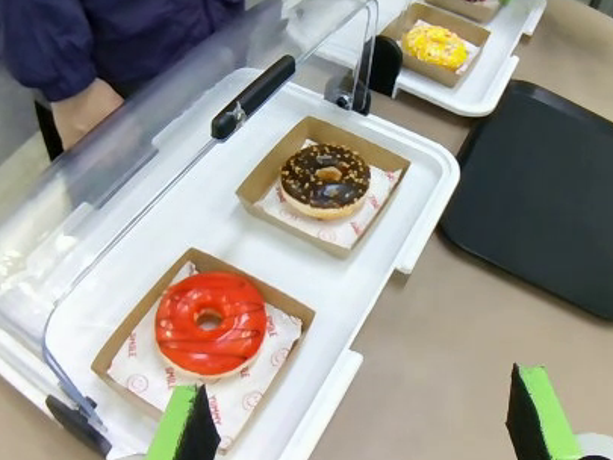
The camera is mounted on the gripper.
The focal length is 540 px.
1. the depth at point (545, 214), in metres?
0.599 metres
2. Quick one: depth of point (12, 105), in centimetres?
186.4 centimetres
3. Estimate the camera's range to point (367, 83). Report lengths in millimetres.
580 millimetres
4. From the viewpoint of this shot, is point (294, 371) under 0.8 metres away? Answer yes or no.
yes
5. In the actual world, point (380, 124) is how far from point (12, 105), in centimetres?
177.4 centimetres
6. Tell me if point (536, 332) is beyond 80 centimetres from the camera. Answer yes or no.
no
